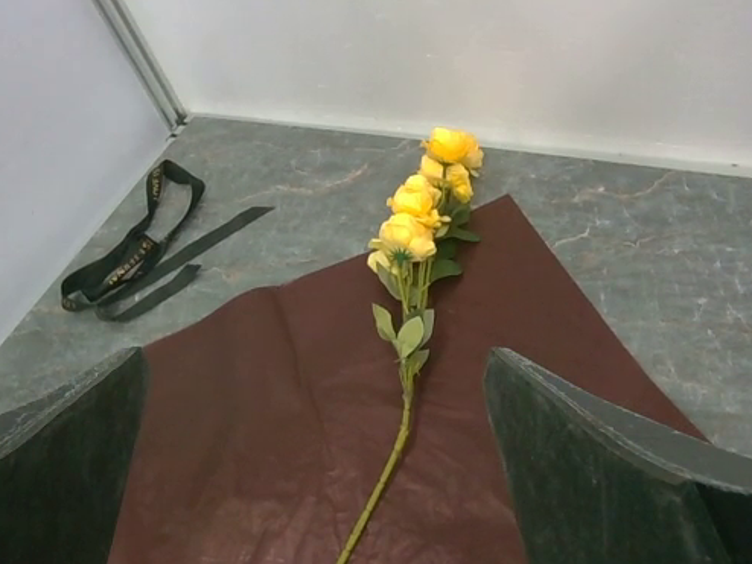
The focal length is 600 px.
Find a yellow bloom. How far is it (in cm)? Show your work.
Pixel: (404, 236)
Endpoints: (404, 257), (411, 215)
Span in pixels = sqrt((411 - 404)^2 + (257 - 215)^2) = 43 px
Actual span ≈ 4.1 cm
Depth = focal length * actual span / span in pixels = 600 * 4.1 / 43 = 57.2 cm
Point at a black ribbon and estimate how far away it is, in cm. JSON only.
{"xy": [99, 286], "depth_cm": 75.2}
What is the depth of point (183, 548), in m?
0.515
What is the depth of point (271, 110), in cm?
88.2
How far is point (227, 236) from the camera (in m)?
0.752
